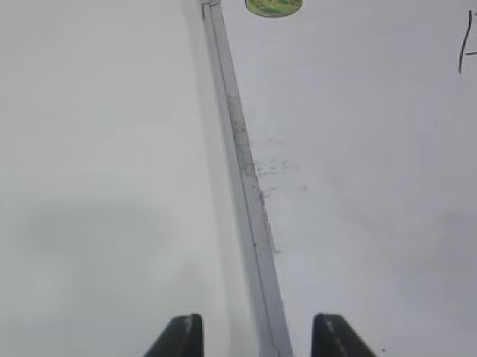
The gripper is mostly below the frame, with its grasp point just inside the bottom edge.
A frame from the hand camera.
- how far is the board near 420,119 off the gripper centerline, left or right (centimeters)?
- That's 13.1 cm right.
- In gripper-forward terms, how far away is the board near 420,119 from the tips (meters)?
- Close to 0.337 m.
